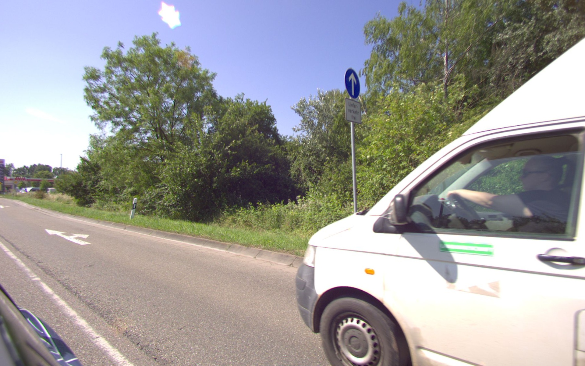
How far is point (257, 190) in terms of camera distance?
18119 millimetres

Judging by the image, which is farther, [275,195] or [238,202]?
[275,195]

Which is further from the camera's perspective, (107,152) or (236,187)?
(236,187)

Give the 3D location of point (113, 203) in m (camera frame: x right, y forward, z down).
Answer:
(-11.96, 20.89, 1.45)

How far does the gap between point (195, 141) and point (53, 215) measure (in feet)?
35.2

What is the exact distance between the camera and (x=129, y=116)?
52.8 feet

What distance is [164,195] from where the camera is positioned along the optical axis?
1477 cm

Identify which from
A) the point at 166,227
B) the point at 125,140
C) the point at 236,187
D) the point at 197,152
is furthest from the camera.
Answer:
the point at 236,187

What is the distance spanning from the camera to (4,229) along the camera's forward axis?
1168cm

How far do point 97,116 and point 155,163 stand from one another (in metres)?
4.82

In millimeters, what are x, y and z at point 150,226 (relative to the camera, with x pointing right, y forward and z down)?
(-4822, 10656, 1510)

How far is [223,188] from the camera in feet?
47.8

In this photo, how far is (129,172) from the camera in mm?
17433

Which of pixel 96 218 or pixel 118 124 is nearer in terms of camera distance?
pixel 96 218

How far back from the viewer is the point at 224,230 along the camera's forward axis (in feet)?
34.3

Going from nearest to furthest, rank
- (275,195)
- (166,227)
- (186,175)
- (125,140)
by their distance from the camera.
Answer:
(166,227) < (186,175) < (125,140) < (275,195)

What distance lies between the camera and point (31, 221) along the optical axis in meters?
14.5

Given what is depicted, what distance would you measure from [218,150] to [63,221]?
26.5ft

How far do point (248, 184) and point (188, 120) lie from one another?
4.49 meters

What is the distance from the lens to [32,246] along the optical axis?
26.3 feet

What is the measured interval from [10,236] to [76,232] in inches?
70.2

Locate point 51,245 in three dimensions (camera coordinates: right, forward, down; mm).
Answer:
(-6256, 8058, 1641)

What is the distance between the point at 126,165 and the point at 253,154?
304 inches
